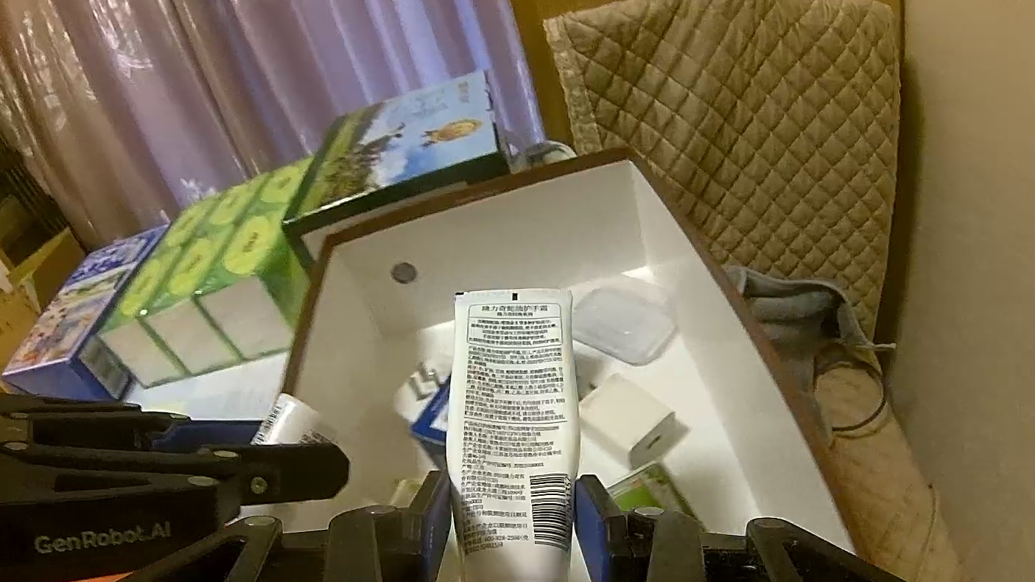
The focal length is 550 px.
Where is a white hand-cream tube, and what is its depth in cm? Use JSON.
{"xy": [511, 406], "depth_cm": 16.2}
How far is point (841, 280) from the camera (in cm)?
64.2
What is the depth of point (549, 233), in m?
0.430
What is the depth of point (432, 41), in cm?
122.4
